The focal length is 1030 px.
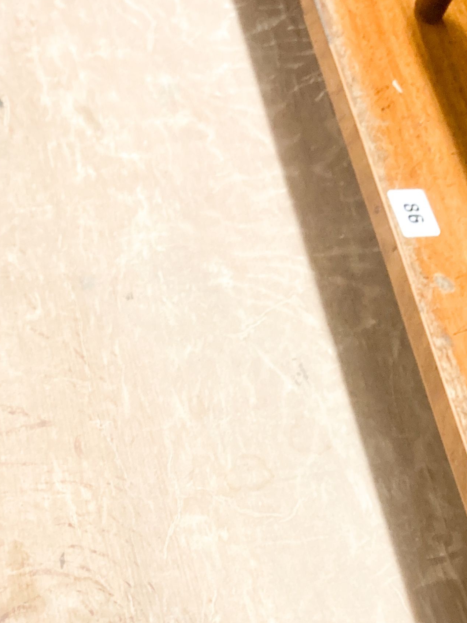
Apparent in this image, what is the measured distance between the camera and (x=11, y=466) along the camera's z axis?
0.72 meters

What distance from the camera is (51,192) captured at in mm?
850

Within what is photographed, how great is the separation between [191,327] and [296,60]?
31cm

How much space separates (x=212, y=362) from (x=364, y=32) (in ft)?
0.89

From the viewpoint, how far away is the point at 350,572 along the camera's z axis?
0.73 meters

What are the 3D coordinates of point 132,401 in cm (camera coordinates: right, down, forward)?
(-8, 7, 77)

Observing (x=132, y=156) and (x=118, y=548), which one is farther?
(x=132, y=156)

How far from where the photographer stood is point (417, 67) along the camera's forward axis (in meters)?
0.81

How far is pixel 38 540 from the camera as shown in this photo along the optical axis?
2.27 feet

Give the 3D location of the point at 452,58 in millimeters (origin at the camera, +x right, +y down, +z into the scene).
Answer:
(164, -187, 823)

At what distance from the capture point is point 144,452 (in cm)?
75

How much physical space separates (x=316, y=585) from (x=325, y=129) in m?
0.43

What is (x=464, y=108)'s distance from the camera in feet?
2.62

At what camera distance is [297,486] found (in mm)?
761

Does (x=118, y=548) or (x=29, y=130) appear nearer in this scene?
(x=118, y=548)

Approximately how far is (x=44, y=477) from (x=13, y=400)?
65 millimetres

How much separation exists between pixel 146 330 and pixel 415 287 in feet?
0.71

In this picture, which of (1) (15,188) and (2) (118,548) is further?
(1) (15,188)

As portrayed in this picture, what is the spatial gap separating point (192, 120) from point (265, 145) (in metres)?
0.07

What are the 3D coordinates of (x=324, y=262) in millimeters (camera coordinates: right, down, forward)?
(76, -39, 880)

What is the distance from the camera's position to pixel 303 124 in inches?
37.6
